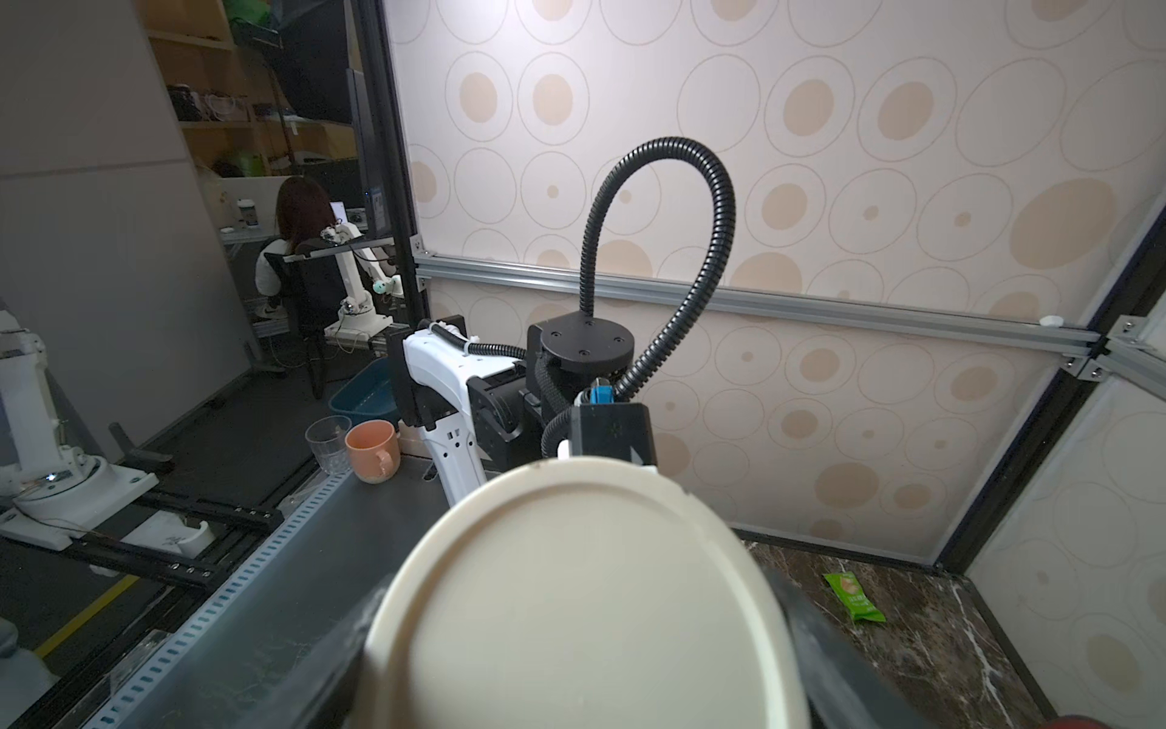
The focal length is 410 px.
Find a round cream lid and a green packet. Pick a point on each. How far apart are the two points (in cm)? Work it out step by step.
Round cream lid: at (580, 603), depth ≈ 7.9 cm
Green packet: at (844, 583), depth ≈ 68.7 cm
Gap in the image plane ≈ 53.9 cm
Depth gap = 68.7 - 7.9 = 60.8 cm
Straight-line distance = sqrt(gap in the image plane^2 + depth gap^2) = sqrt(53.9^2 + 60.8^2) = 81.3 cm
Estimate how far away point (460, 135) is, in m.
0.609
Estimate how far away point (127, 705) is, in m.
0.519
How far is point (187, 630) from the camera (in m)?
0.594
